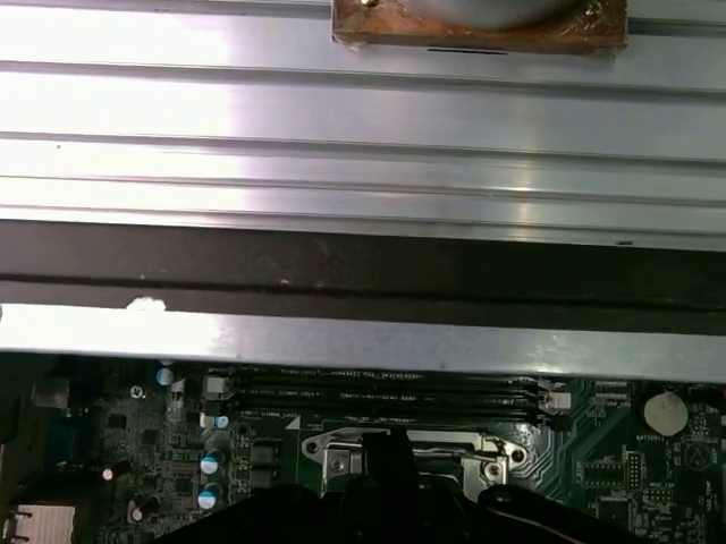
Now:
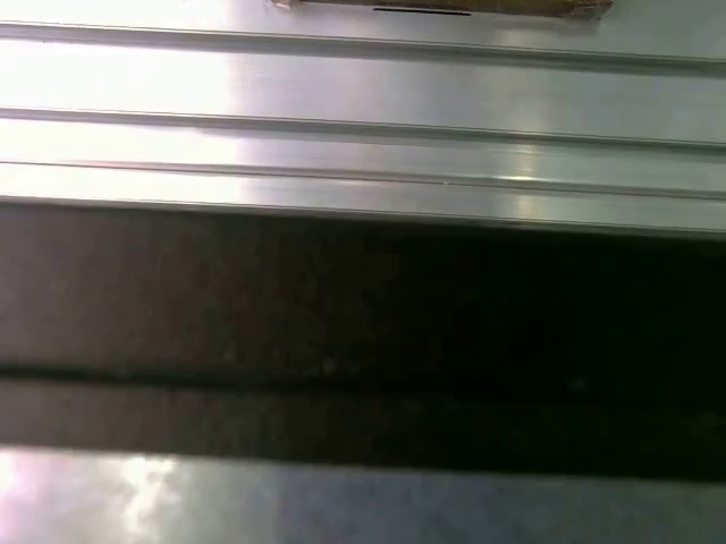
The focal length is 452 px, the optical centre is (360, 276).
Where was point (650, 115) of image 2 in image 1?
[658, 136]
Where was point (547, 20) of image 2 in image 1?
[572, 59]
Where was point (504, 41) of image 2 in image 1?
[532, 75]
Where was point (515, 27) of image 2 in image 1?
[546, 65]
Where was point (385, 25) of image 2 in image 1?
[437, 63]
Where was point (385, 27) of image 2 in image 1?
[437, 65]
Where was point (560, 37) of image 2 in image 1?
[583, 73]
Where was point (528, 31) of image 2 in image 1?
[556, 67]
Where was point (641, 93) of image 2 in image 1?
[650, 119]
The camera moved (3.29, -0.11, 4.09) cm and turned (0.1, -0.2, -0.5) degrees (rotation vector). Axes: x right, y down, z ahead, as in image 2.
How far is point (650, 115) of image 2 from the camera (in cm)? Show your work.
Same point in image 1: (658, 136)
Lens distortion: small
Corrected for the turn = (658, 136) rotated by (-0.1, 0.2, 0.5) degrees = (661, 139)
Parallax in y = 139 − 115 = 24 px
Pixels from centre = 139 − 276 = -137 px
Depth = (focal length × move down − pixels from centre × move ahead) ÷ parallax = (452 × (-0.11) − (-137) × 4.09) ÷ 24 = (-49.72 − (-560.33)) ÷ 24 = 510.61 ÷ 24 = 21.3 cm
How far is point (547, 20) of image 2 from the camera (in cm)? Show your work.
Same point in image 1: (572, 59)
Lens distortion: small
Corrected for the turn = (572, 59) rotated by (-0.1, 0.2, 0.5) degrees = (576, 61)
Parallax in y = 61 − 20 = 41 px
Pixels from centre = 61 − 276 = -215 px
Depth = (focal length × move down − pixels from centre × move ahead) ÷ parallax = (452 × (-0.11) − (-215) × 4.09) ÷ 41 = (-49.72 − (-879.35)) ÷ 41 = 829.63 ÷ 41 = 20.2 cm
